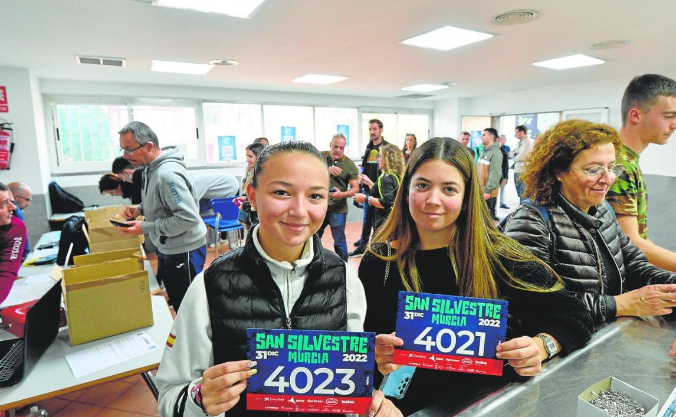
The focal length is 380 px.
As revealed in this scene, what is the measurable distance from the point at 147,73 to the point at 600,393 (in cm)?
640

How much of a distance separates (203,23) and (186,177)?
141 centimetres

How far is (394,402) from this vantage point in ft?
3.83

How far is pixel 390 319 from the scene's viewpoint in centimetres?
119

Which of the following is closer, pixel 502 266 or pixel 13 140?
pixel 502 266

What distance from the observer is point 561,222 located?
136 centimetres

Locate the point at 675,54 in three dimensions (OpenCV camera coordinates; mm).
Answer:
(4353, -1982, 4749)

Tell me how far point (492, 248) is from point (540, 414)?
1.58ft

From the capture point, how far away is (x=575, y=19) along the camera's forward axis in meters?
3.20

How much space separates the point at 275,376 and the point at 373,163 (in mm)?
4359

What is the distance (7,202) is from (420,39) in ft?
11.8

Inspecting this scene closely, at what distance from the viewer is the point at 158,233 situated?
103 inches

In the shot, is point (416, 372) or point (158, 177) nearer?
point (416, 372)

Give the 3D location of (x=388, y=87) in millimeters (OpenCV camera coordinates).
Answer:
(997, -2368, 7393)

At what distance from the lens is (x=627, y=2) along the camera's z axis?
2.80 m

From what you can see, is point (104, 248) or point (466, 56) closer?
point (104, 248)

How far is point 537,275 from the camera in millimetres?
1149

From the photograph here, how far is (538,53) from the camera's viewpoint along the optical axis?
453cm

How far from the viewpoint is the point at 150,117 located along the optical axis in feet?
23.3

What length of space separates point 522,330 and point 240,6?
2823 millimetres

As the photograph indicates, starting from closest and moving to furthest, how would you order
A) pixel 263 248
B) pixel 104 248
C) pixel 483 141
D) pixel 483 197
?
pixel 263 248 → pixel 483 197 → pixel 104 248 → pixel 483 141

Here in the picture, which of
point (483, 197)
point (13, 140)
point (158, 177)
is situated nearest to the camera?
point (483, 197)

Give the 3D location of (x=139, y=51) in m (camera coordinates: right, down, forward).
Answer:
(-2.14, -1.70, 4.17)
